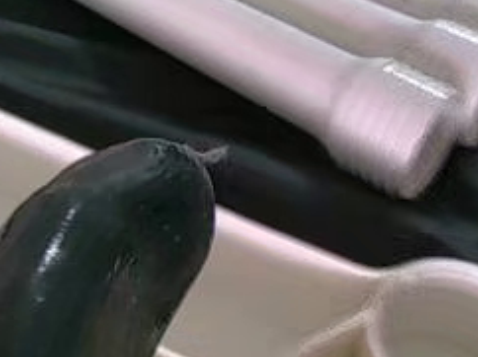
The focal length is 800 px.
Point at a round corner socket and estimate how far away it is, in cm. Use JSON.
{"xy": [394, 117], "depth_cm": 30.8}
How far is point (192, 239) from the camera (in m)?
0.094
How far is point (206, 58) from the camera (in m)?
0.340
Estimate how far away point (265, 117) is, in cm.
33.5
